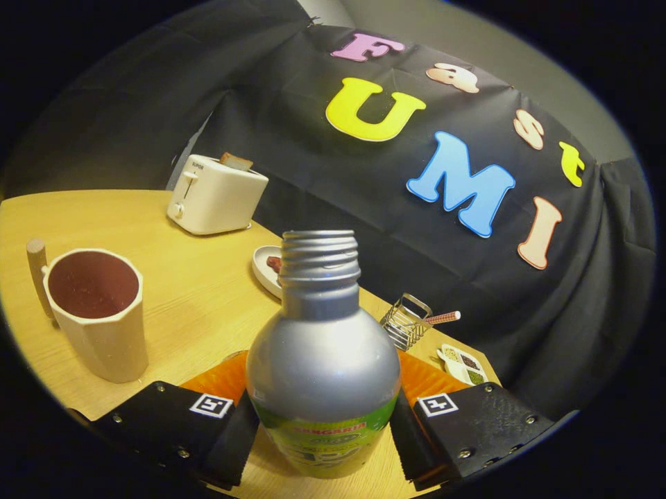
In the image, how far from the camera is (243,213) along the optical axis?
529mm

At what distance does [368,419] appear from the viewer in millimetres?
63

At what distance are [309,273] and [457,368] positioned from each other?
1.585 feet

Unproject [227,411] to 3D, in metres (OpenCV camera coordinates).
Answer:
(-0.039, 0.070, 0.058)

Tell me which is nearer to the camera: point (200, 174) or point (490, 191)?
point (200, 174)

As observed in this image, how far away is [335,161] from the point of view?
644mm

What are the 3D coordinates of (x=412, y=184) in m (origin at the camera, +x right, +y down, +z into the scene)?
(0.233, -0.219, 0.614)

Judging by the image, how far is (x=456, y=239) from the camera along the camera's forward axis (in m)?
0.61

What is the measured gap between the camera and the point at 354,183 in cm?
64.3

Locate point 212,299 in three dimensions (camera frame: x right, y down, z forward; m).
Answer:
(-0.172, 0.082, 0.286)

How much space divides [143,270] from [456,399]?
1.305ft

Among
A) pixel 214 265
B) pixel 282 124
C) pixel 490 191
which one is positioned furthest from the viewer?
pixel 282 124

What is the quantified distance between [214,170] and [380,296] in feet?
1.93

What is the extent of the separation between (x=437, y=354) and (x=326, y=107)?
872 mm

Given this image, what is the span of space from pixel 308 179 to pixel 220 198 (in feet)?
1.04

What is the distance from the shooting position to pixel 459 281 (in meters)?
0.62

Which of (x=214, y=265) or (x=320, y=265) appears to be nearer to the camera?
(x=320, y=265)

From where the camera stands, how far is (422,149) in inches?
23.43

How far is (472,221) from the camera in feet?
1.95

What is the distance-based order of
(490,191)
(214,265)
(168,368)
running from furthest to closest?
(490,191)
(214,265)
(168,368)

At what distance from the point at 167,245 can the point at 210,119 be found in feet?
2.40

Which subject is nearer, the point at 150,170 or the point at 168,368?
the point at 168,368

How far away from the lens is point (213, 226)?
44.9cm
